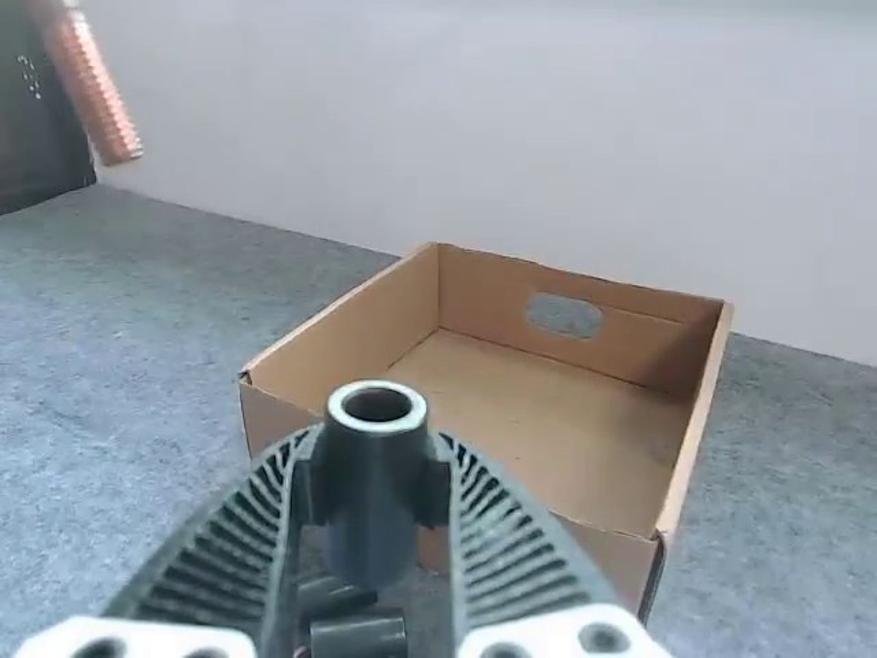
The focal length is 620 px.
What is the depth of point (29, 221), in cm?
66.9
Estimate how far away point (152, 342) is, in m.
0.439
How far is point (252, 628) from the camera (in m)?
0.079
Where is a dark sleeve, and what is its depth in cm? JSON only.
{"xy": [374, 473], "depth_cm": 11.3}
